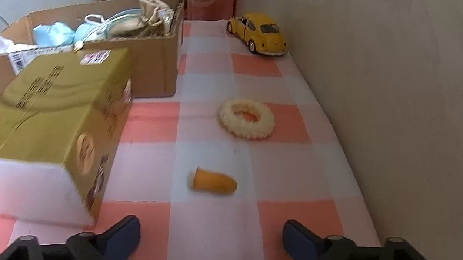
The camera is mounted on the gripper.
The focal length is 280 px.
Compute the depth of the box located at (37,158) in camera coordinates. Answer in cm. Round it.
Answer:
Around 12 centimeters.
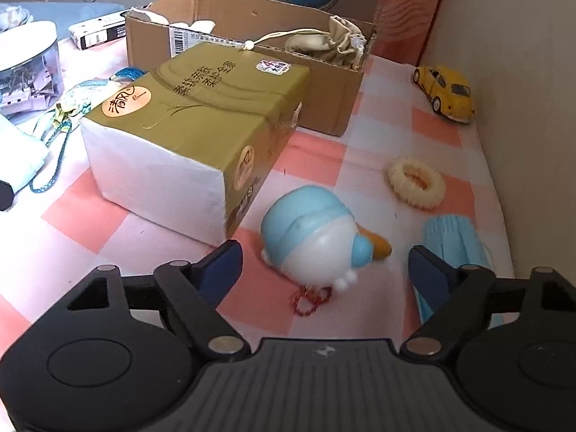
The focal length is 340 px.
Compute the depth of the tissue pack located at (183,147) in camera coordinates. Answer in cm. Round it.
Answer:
Around 14 centimeters.
